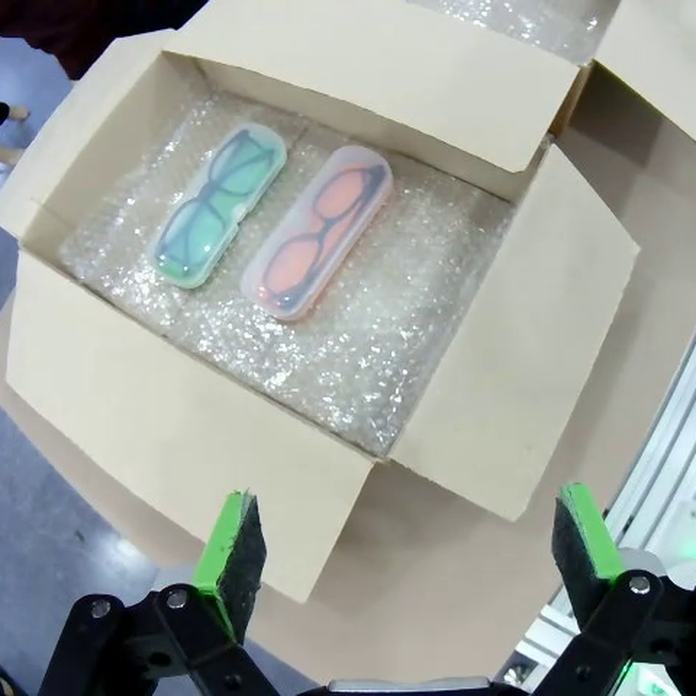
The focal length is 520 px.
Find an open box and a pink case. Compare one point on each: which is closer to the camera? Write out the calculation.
Open box: at (171, 421), depth ~ 32.9 cm
Pink case: at (322, 231), depth ~ 41.8 cm
Compare the depths: 32.9 < 41.8
Answer: open box
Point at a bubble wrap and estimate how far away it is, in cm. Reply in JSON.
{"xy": [374, 341], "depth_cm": 42.5}
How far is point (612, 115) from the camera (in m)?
0.47
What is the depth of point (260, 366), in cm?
42.3
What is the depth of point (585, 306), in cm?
33.5
